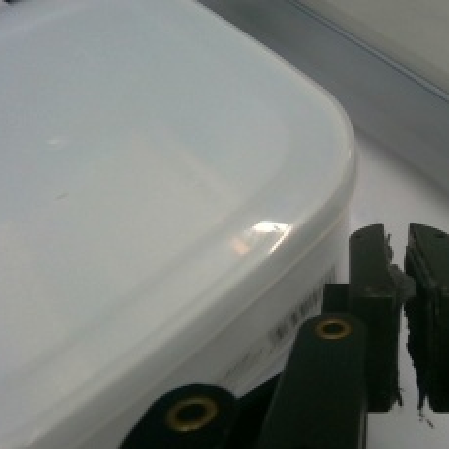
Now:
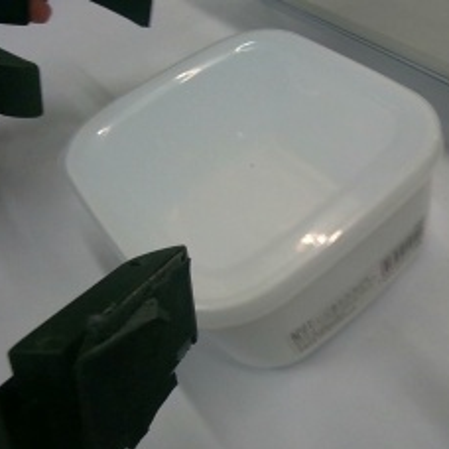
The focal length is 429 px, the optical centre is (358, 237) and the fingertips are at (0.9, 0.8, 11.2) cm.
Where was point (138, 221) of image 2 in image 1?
out of view
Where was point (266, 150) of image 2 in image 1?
[94, 167]
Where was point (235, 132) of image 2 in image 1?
[49, 138]
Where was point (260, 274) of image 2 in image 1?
[36, 403]
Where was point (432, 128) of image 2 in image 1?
[344, 140]
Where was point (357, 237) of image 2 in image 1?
[215, 325]
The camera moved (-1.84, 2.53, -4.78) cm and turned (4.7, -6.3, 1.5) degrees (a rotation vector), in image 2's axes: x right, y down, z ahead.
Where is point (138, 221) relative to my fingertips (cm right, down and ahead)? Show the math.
In image 1: out of view, so can't triangulate
Depth by eye ≈ 14.4 cm
Right of the camera = (x - centre x) * depth / focal length = (138 - 358) * 14.4 / 429 = -7.4 cm
Down from the camera = (y - centre y) * depth / focal length = (221 - 237) * 14.4 / 429 = -0.5 cm
From the fingertips = (right, down, depth) - fingertips = (-7.4, -0.5, 14.4) - (0.9, 0.8, 11.2) = (-8.3, -1.3, 3.2) cm
If I closed now, would that point be between the fingertips? no
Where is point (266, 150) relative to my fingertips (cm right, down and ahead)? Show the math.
In image 1: (94, 167)
Lens distortion: small
With the camera's turn undone = (94, 167) rotated by (-4.7, 6.3, -1.5) degrees = (156, 212)
Parallax in x = 156 - 266 = -110 px
Pixels from centre = 156 - 358 = -202 px
Depth = (focal length * move right - pixels from centre * move ahead) / parallax = (429 * (-1.84) - (-202) * (-4.78)) / (-110) = (-789.36 - 965.56) / (-110) = -1754.92 / (-110) = 16.0 cm
Right of the camera = (x - centre x) * depth / focal length = (266 - 358) * 16.0 / 429 = -3.4 cm
Down from the camera = (y - centre y) * depth / focal length = (150 - 237) * 16.0 / 429 = -3.2 cm
From the fingertips = (right, down, depth) - fingertips = (-3.4, -3.2, 16.0) - (0.9, 0.8, 11.2) = (-4.3, -4.0, 4.8) cm
If I closed now, would that point be between the fingertips? no
